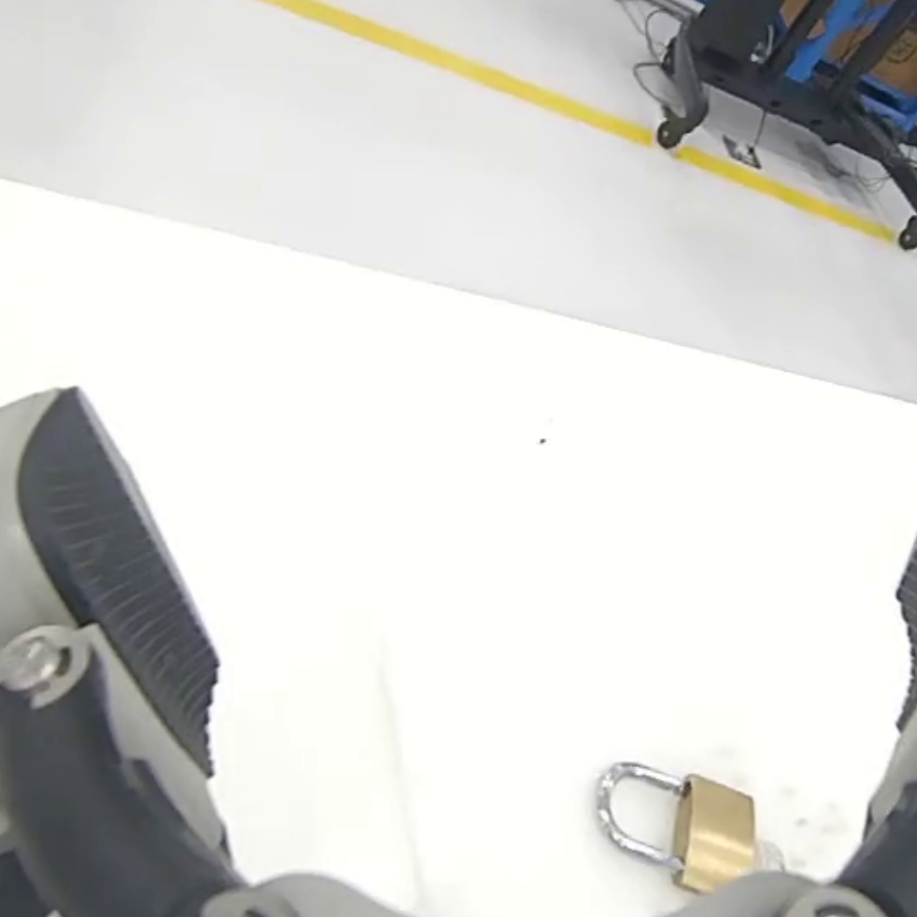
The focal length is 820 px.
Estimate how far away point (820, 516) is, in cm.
50.7
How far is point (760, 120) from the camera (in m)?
2.741
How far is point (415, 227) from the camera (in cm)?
164.8
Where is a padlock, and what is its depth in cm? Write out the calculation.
Pixel: (716, 847)
Endpoints: (677, 883), (699, 776)
Span in the image = √((699 - 677)² + (883 - 776)²) = 109 px
True span ≈ 4.3 cm
Depth = focal length · true span / span in the image = 820 · 4.3 / 109 = 32.3 cm
